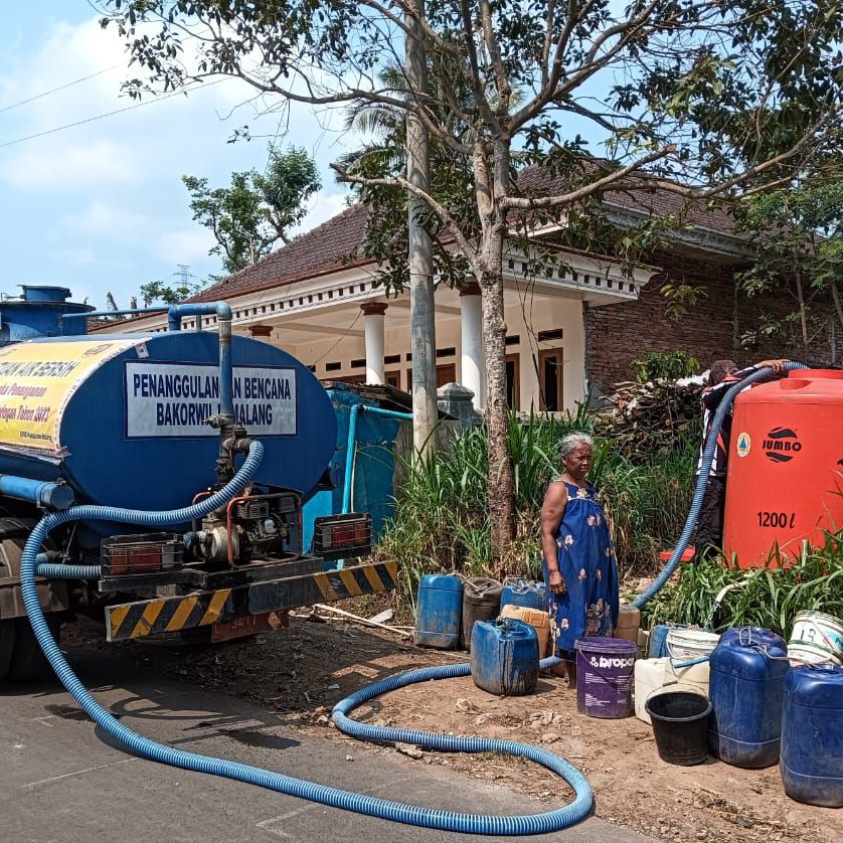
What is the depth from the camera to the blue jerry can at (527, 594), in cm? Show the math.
Edges: (501, 592), (547, 595)
Physical size across the line of sight ≈ 33.2 cm
Apparent size = √((547 − 501)² + (595 − 592)²) = 46 px
Focal length ≈ 940 px
Distance from the camera = focal length × physical size / apparent size = 940 × 33.2 / 46 = 678.4 cm
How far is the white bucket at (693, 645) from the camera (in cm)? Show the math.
Edges: (666, 641), (718, 641)
Physical size across the line of sight ≈ 29.6 cm
Apparent size = 718 − 666 = 52 px
Distance from the camera = focal length × physical size / apparent size = 940 × 29.6 / 52 = 535.1 cm
